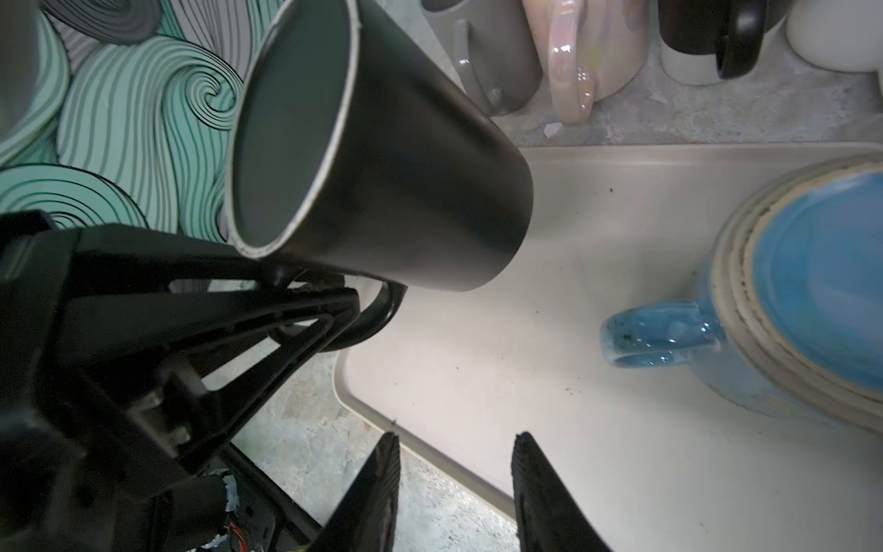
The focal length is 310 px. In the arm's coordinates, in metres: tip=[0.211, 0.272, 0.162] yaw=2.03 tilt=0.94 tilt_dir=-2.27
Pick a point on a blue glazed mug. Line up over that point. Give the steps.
Blue glazed mug: at (777, 334)
Going straight down, the gripper lands at: (556, 424)
Error right in the image ≈ 0.095 m
Error up in the image ≈ 0.032 m
Image right, in the arm's axes = (cos(yaw), sin(yaw)) = (cos(2.03), sin(2.03)) = (-0.443, 0.896)
Image up, in the arm's axes = (-sin(yaw), cos(yaw)) = (-0.896, -0.443)
Move = error right * image right + error up * image up = 0.095 * (-0.443, 0.896) + 0.032 * (-0.896, -0.443) = (-0.071, 0.071) m
Target = tip + move = (0.211, 0.272) + (-0.071, 0.071) = (0.140, 0.343) m
Distance to move = sqrt((-0.071)^2 + 0.071^2) = 0.100 m
Lined up before moving (within 0.02 m)? 0.100 >= 0.02, so no
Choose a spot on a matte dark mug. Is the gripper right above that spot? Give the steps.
Matte dark mug: at (378, 182)
Going straight down, the gripper lands at: (556, 424)
Error right in the image ≈ -0.002 m
Error up in the image ≈ 0.067 m
Image right, in the arm's axes = (cos(yaw), sin(yaw)) = (cos(2.03), sin(2.03)) = (-0.443, 0.896)
Image up, in the arm's axes = (-sin(yaw), cos(yaw)) = (-0.896, -0.443)
Move = error right * image right + error up * image up = -0.002 * (-0.443, 0.896) + 0.067 * (-0.896, -0.443) = (-0.059, -0.031) m
Target = tip + move = (0.211, 0.272) + (-0.059, -0.031) = (0.152, 0.241) m
Distance to move = sqrt((-0.059)^2 + (-0.031)^2) = 0.067 m
Lined up (within 0.02 m)? 0.067 >= 0.02, so no
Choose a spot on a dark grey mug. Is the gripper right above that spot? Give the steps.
Dark grey mug: at (483, 31)
Going straight down, the gripper lands at: (556, 424)
Error right in the image ≈ -0.009 m
Error up in the image ≈ 0.280 m
Image right, in the arm's axes = (cos(yaw), sin(yaw)) = (cos(2.03), sin(2.03)) = (-0.443, 0.896)
Image up, in the arm's axes = (-sin(yaw), cos(yaw)) = (-0.896, -0.443)
Move = error right * image right + error up * image up = -0.009 * (-0.443, 0.896) + 0.280 * (-0.896, -0.443) = (-0.247, -0.132) m
Target = tip + move = (0.211, 0.272) + (-0.247, -0.132) = (-0.036, 0.140) m
Distance to move = sqrt((-0.247)^2 + (-0.132)^2) = 0.280 m
Lined up (within 0.02 m)? 0.280 >= 0.02, so no
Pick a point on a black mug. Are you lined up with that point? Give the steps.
Black mug: at (713, 33)
Going straight down, the gripper lands at: (556, 424)
Error right in the image ≈ 0.135 m
Error up in the image ≈ 0.222 m
Image right, in the arm's axes = (cos(yaw), sin(yaw)) = (cos(2.03), sin(2.03)) = (-0.443, 0.896)
Image up, in the arm's axes = (-sin(yaw), cos(yaw)) = (-0.896, -0.443)
Move = error right * image right + error up * image up = 0.135 * (-0.443, 0.896) + 0.222 * (-0.896, -0.443) = (-0.259, 0.023) m
Target = tip + move = (0.211, 0.272) + (-0.259, 0.023) = (-0.048, 0.295) m
Distance to move = sqrt((-0.259)^2 + 0.023^2) = 0.260 m
Lined up (within 0.02 m)? 0.260 >= 0.02, so no
